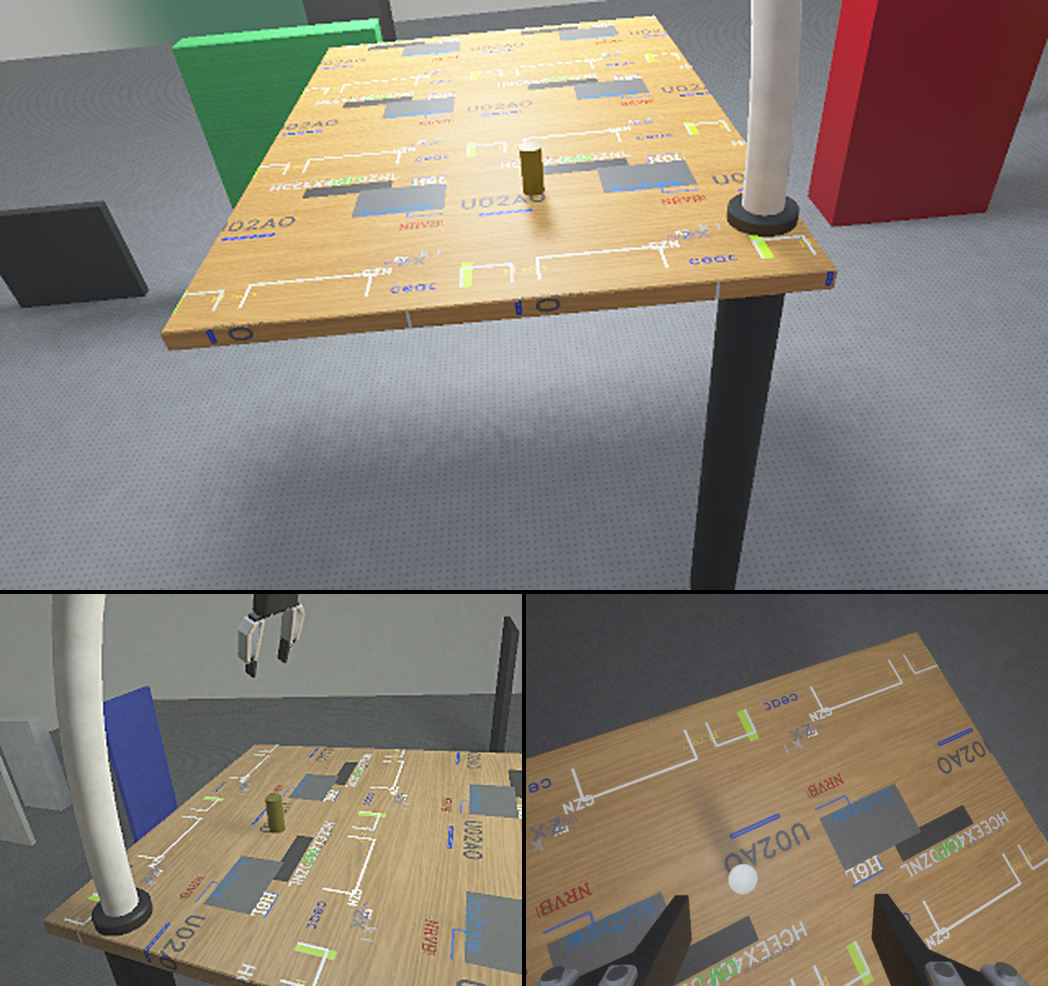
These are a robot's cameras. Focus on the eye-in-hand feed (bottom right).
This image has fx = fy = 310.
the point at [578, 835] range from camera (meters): 0.40
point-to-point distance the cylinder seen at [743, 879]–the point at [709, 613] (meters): 1.59
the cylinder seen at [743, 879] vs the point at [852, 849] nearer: cylinder seen at [743, 879]
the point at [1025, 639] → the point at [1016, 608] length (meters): 0.22
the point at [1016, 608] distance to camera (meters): 1.88
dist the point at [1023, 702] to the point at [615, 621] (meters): 2.17
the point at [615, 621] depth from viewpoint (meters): 1.46
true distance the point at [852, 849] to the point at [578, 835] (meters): 0.37
